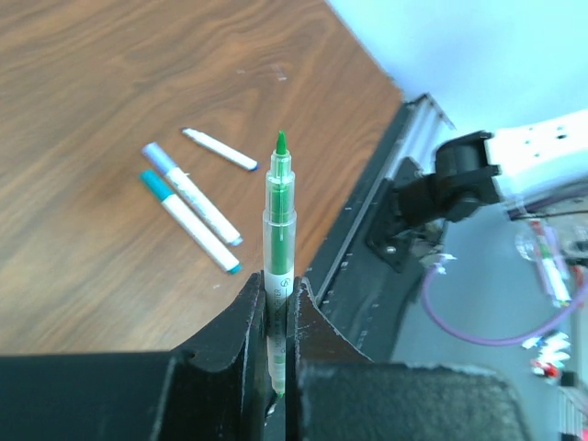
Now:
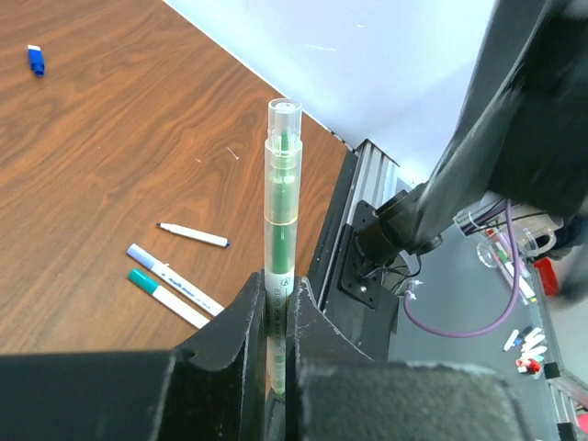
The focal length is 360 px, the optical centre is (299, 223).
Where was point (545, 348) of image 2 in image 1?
[567, 356]
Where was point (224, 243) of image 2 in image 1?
[252, 166]
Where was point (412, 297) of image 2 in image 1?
[440, 270]
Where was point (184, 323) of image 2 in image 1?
[191, 242]
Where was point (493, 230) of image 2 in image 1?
[540, 221]
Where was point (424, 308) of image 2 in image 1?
[450, 285]
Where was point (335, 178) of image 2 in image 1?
[384, 127]
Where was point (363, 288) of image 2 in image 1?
[391, 249]
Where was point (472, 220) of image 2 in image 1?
[523, 205]
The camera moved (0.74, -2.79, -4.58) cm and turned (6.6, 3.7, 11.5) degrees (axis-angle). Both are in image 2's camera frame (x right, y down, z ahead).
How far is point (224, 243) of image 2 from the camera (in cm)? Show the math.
Same point in image 1: (252, 166)
Lens distortion: small
With the camera's turn undone = (252, 166) rotated by (-6.6, -3.7, -11.5) degrees = (223, 220)
Shift in y = 220 − 243 = -23 px
Pixels from centre = 220 − 223 = -3 px
Depth = (focal length × move down − pixels from centre × move ahead) / shift = (360 × (-2.79) − (-3) × (-4.58)) / (-23) = (-1004.4 − 13.74) / (-23) = -1018.14 / (-23) = 44.3 cm
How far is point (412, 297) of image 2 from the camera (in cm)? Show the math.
Same point in image 1: (440, 270)
Lens distortion: small
With the camera's turn undone = (440, 270) rotated by (-6.6, -3.7, -11.5) degrees = (427, 284)
Shift in x = 427 − 412 = 15 px
Pixels from centre = 427 − 299 = 128 px
Depth = (focal length × move right − pixels from centre × move ahead) / shift = (360 × 0.74 − 128 × (-4.58)) / 15 = (266.4 − (-586.24)) / 15 = 852.64 / 15 = 56.8 cm
